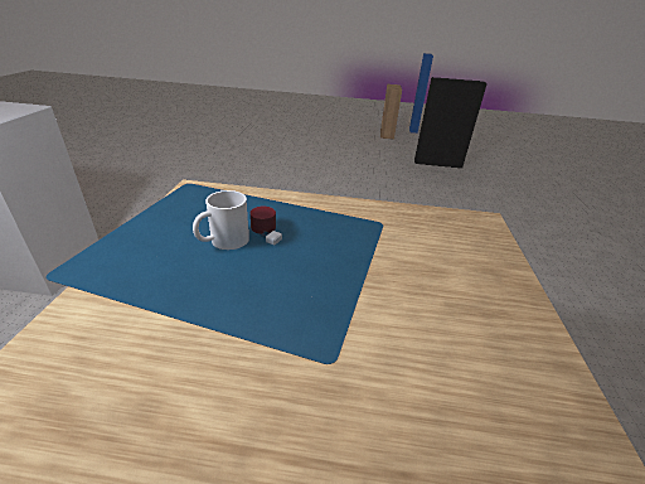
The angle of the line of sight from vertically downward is 56°.
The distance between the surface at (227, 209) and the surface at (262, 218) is 0.09 metres.
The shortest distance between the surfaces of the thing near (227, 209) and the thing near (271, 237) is 0.02 metres.
